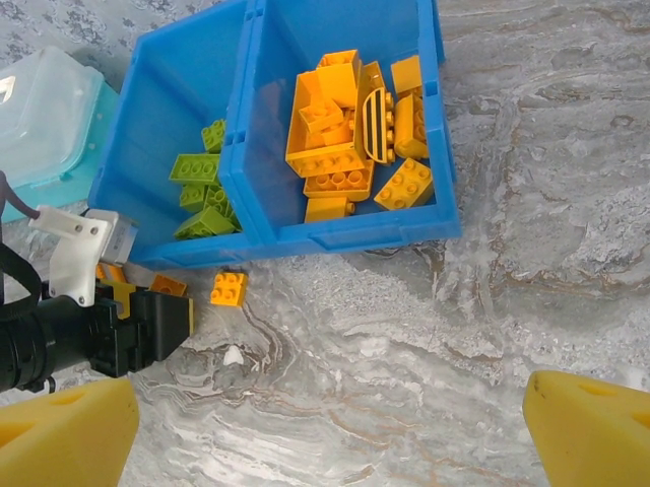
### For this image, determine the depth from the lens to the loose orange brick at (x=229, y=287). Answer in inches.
Somewhere near 15.0 inches.

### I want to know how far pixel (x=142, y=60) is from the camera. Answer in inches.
Roughly 16.2 inches from the viewpoint.

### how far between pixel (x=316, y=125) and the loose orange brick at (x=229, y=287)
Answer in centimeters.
The distance is about 17.2 centimeters.

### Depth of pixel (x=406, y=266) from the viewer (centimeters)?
Close to 33.0 centimeters.

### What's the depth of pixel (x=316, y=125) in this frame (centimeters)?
Roughly 33.7 centimeters.

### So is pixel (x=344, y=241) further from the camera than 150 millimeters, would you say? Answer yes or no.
yes

